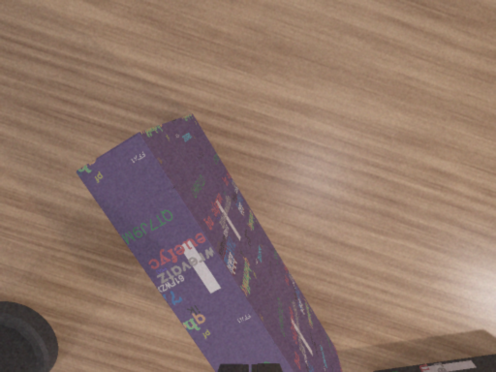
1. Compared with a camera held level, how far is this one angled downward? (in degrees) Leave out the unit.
76
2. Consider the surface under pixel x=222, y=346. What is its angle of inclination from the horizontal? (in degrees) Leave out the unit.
0
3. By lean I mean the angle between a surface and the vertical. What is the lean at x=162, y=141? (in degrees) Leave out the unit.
0
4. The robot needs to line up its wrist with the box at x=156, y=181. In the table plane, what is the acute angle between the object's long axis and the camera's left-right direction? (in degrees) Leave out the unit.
59
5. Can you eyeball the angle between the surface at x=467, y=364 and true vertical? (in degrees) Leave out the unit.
0
